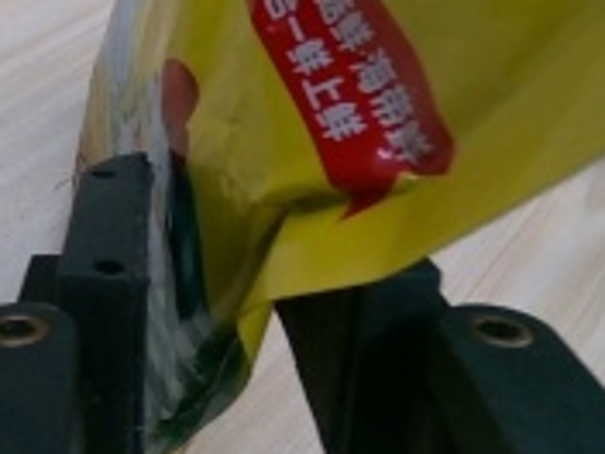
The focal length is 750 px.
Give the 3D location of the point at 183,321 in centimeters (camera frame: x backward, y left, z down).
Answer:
(-8.6, 1.4, 1.1)

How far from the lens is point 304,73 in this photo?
6.8cm

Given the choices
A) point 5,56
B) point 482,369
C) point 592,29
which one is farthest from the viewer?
point 5,56

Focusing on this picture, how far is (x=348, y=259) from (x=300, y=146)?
11 millimetres

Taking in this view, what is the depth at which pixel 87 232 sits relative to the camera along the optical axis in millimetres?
84

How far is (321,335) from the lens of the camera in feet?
0.297

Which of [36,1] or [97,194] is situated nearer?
[97,194]

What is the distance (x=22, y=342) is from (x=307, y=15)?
0.040 metres

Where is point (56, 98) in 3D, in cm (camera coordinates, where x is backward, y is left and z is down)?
(-21.3, 7.3, -3.8)

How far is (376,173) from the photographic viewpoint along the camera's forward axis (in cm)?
6.3

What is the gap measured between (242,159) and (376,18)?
0.064 feet

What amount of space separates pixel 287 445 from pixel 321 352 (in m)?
0.100

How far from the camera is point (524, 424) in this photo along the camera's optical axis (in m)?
0.066

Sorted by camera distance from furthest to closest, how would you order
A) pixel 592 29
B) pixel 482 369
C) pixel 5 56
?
pixel 5 56 > pixel 482 369 > pixel 592 29

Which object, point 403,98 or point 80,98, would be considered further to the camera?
point 80,98

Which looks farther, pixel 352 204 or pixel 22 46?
pixel 22 46

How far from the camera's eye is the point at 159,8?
0.305 feet

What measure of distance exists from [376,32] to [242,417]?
5.32 inches

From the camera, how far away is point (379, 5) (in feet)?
0.204

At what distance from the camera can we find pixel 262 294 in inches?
2.81

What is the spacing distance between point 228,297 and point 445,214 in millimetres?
27

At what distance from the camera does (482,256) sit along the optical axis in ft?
0.824

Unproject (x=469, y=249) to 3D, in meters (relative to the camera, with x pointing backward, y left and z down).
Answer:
(-0.250, -0.051, 0.007)
